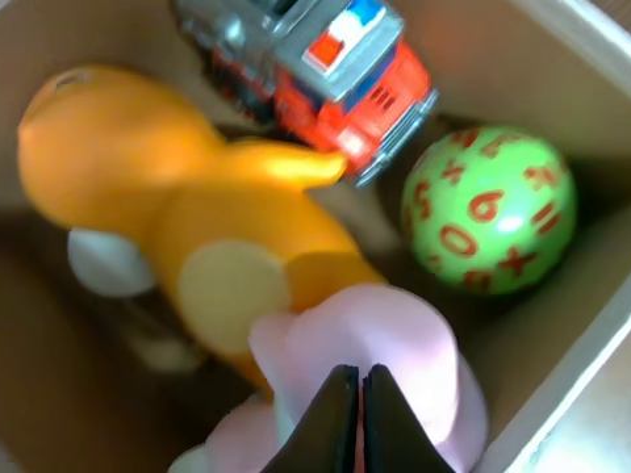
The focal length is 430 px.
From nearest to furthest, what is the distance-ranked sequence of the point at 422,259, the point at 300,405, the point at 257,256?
the point at 300,405
the point at 257,256
the point at 422,259

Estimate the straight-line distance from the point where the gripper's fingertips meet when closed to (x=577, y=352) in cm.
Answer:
6.0

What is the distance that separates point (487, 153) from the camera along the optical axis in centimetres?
14.4

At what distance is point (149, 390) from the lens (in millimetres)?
195

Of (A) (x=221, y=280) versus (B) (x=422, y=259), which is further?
(B) (x=422, y=259)

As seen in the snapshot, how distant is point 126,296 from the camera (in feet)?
0.671

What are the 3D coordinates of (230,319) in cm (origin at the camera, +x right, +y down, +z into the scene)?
(-2.7, 2.7, 14.0)

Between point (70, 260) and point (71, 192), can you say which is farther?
point (70, 260)

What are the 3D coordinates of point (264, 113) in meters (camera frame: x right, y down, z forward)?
(-0.021, -0.053, 0.186)

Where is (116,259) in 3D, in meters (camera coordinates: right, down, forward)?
(-0.086, 0.010, 0.194)

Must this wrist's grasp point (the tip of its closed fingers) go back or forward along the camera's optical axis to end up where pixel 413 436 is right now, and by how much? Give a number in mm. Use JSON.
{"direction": "back", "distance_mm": 32}

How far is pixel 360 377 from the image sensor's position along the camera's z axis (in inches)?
3.61

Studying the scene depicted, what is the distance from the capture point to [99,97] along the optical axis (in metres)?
0.147

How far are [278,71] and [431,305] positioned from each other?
0.392 ft

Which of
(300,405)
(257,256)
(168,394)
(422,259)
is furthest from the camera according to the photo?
(168,394)

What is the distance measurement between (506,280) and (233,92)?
0.137 meters

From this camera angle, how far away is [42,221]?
20.3 centimetres

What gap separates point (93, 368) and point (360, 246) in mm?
121

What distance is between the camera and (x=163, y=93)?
157 mm

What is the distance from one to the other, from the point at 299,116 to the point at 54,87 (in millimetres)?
82

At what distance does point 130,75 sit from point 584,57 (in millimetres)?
149

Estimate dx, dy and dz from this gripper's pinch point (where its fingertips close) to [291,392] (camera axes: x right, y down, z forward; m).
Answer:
(-0.013, 0.004, 0.009)

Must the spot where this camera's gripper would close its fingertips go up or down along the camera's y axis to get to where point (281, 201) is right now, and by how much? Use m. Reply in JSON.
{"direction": "up", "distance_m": 0.046}

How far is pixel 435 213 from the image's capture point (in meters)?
0.150

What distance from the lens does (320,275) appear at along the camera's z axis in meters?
0.140

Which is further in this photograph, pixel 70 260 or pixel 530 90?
pixel 70 260

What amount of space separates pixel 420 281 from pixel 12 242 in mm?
180
